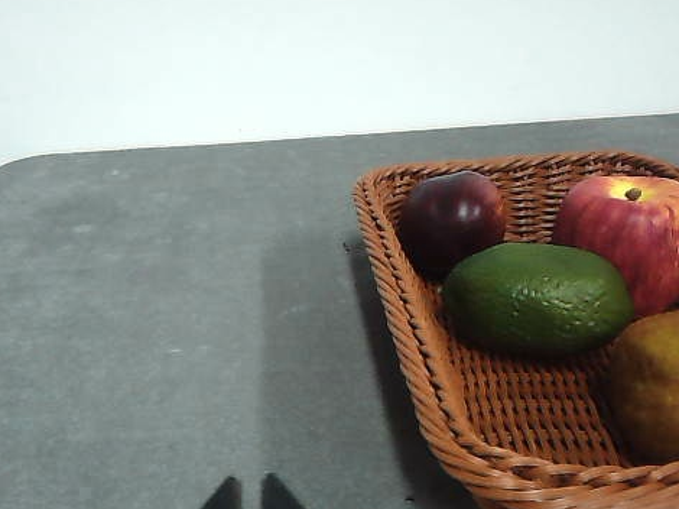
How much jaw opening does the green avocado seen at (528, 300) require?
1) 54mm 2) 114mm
1) 54mm
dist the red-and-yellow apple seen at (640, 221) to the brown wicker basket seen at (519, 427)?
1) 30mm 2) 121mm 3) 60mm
2) 121mm
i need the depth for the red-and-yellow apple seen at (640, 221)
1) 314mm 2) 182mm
1) 314mm
